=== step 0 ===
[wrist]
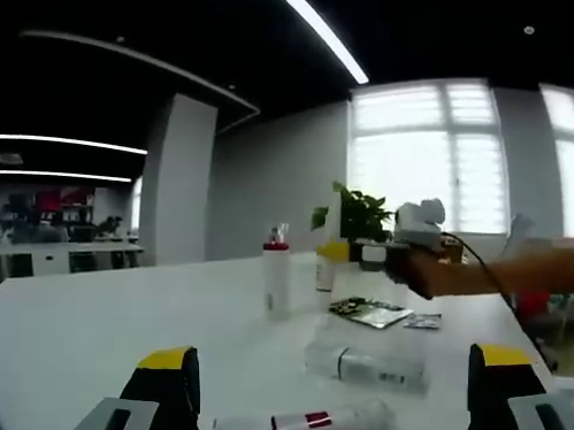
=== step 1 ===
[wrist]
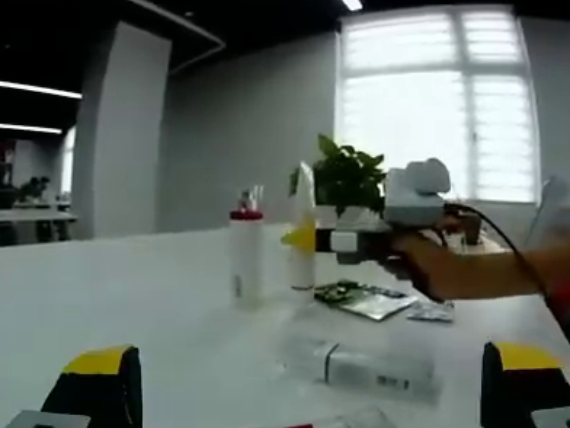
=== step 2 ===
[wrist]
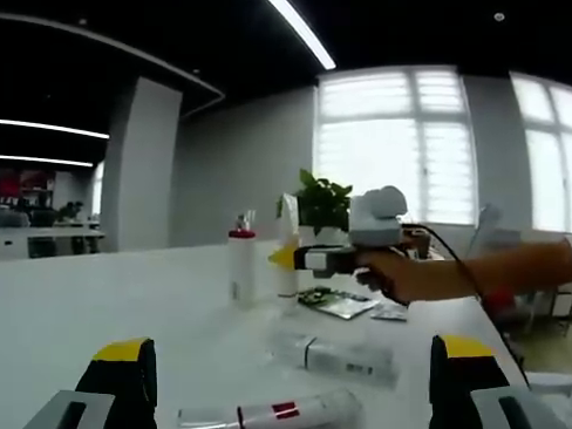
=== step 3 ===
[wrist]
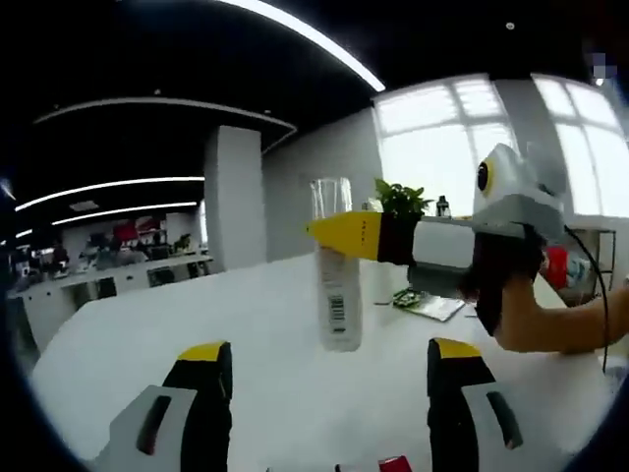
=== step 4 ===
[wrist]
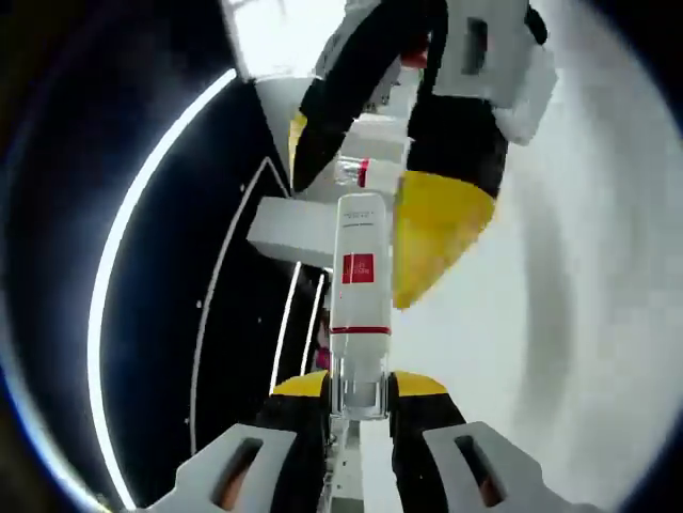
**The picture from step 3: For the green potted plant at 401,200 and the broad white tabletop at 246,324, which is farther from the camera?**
The green potted plant.

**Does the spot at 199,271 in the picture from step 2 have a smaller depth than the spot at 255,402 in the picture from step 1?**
No.

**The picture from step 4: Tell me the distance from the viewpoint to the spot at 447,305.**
Approximately 0.8 feet.

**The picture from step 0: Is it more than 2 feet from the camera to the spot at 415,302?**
No.

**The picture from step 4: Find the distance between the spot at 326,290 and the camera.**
Approximately 18.6 feet.

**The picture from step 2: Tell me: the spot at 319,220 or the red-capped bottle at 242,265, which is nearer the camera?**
The red-capped bottle at 242,265.

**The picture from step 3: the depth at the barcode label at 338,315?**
Approximately 0.5 feet.

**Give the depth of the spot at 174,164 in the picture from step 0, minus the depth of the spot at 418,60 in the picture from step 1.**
1.4 feet.

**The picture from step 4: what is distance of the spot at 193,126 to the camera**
Approximately 5.2 feet.

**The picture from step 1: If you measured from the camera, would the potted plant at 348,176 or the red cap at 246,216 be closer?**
The red cap.

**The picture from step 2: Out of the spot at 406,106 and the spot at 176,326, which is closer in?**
The spot at 176,326.

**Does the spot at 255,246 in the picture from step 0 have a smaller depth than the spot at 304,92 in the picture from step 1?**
No.

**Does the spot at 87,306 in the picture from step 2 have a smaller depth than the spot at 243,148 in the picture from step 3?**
Yes.

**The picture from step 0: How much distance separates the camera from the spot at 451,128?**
Approximately 6.4 feet.

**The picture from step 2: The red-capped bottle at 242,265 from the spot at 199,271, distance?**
Approximately 1.0 feet.

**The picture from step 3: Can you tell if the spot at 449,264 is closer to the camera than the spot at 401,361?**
Yes.

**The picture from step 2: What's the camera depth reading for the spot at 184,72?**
Approximately 7.8 feet.

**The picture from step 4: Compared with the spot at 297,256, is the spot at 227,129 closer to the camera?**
Yes.

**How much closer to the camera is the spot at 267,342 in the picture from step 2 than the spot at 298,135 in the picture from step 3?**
9.3 feet.

